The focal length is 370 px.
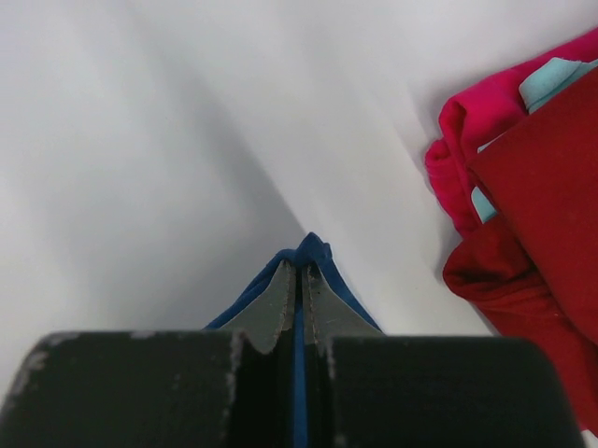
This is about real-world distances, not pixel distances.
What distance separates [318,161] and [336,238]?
0.170 ft

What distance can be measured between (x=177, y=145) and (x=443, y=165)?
169 millimetres

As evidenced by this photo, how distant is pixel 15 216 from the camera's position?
25.8cm

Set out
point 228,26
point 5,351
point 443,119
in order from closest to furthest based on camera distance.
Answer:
point 443,119
point 228,26
point 5,351

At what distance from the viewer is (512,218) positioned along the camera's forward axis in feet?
0.57

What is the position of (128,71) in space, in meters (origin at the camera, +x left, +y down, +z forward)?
(0.116, -0.103, 0.241)

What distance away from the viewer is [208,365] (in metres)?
0.03

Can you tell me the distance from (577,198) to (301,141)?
152 mm

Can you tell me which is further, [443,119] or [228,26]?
[228,26]

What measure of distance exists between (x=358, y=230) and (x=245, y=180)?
3.19 inches

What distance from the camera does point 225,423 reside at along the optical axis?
33 mm

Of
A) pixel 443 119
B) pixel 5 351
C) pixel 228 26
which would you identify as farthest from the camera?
pixel 5 351

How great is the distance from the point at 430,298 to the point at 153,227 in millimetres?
192

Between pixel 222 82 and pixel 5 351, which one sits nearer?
pixel 222 82

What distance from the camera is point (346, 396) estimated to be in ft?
0.10

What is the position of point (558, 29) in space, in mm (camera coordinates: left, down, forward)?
(-154, -119, 218)

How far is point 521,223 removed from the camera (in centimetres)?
17.4

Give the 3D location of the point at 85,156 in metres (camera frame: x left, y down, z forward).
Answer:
(0.149, -0.048, 0.248)

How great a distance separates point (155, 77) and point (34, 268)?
0.16 m

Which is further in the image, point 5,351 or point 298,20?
point 5,351

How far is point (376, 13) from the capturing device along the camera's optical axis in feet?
0.74

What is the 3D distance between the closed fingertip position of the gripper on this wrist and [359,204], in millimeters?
100

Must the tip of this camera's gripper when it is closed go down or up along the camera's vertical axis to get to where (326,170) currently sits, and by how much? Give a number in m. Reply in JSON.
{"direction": "up", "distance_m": 0.053}

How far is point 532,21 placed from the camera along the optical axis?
219 millimetres

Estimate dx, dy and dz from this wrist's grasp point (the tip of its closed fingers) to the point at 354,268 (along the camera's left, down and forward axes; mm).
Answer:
(-35, 11, 92)

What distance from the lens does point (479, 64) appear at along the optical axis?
0.734 feet

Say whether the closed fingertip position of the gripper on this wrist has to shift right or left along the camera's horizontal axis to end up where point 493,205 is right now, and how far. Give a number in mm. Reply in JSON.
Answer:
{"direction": "right", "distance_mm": 100}
